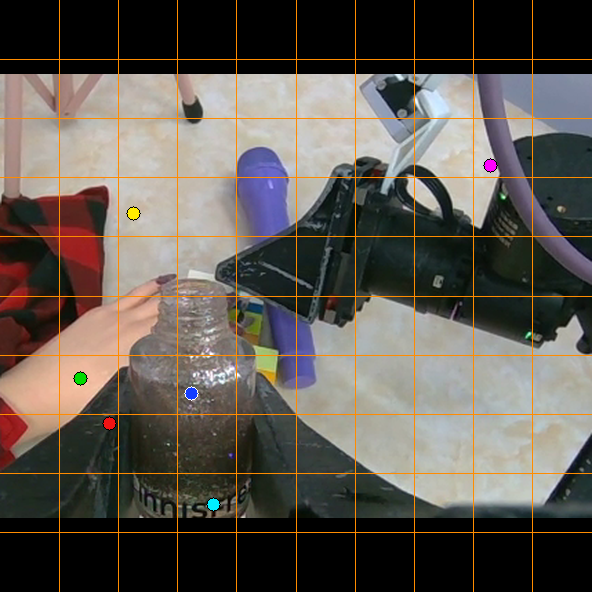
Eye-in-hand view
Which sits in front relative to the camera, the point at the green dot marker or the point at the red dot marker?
The point at the red dot marker.
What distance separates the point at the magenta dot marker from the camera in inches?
27.4 inches.
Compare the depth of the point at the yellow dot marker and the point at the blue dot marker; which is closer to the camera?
The point at the blue dot marker.
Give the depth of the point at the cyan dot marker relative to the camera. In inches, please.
4.3 inches.
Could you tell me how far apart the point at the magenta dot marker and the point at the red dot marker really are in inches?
26.0 inches.
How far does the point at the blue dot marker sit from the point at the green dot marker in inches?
11.5 inches.
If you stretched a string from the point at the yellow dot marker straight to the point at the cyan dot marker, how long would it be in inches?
18.2 inches.
